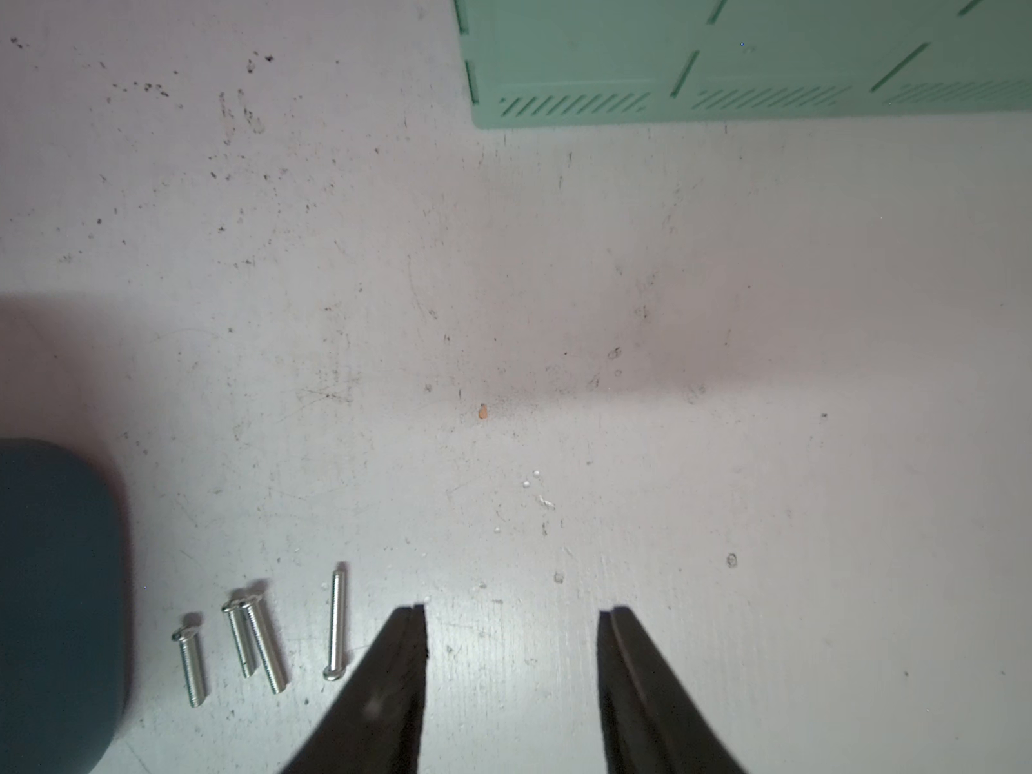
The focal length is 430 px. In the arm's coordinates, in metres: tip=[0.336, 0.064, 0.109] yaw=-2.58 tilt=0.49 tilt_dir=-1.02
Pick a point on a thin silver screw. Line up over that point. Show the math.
Thin silver screw: pixel (186, 635)
Going straight down, the gripper lands at: (522, 512)
Offset right in the picture ~ -0.148 m
Offset up in the picture ~ -0.052 m
Picture right, in the arm's axes = (cos(yaw), sin(yaw)) = (cos(-2.58), sin(-2.58)) = (-0.846, -0.533)
Picture up, in the arm's axes = (-sin(yaw), cos(yaw)) = (0.533, -0.846)
Move = offset right * picture right + offset up * picture up = -0.148 * (-0.846, -0.533) + (-0.052) * (0.533, -0.846) = (0.097, 0.123) m
Target = tip + move = (0.336, 0.064) + (0.097, 0.123) = (0.433, 0.187) m
Length of the move = sqrt(0.097**2 + 0.123**2) = 0.157 m
Already lined up (within 0.02 m)? 0.157 >= 0.02, so no
